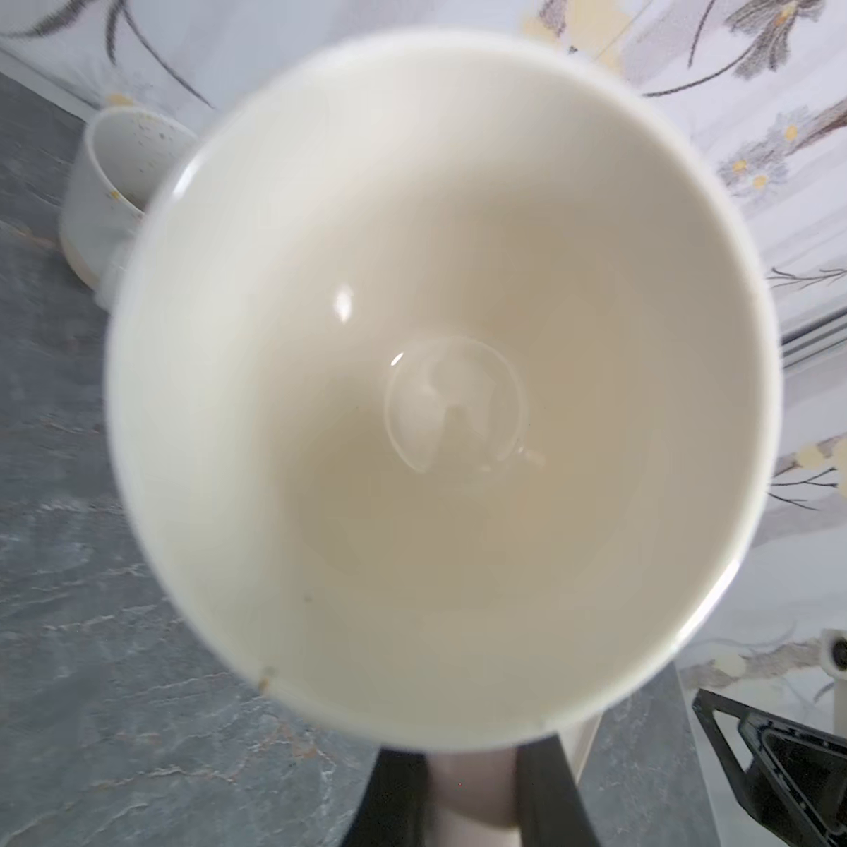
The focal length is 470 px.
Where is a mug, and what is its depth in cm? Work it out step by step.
Position in the image: (133, 142)
Opposite edges: (71, 268), (150, 111)
Size in the image = sqrt((150 - 71)^2 + (268 - 111)^2) = 176 px
Actual size ≈ 10.8 cm
Depth = focal length * actual size / size in the image = 470 * 10.8 / 176 = 28.8 cm
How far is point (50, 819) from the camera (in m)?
0.222
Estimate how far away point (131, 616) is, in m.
0.273
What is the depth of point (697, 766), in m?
0.692
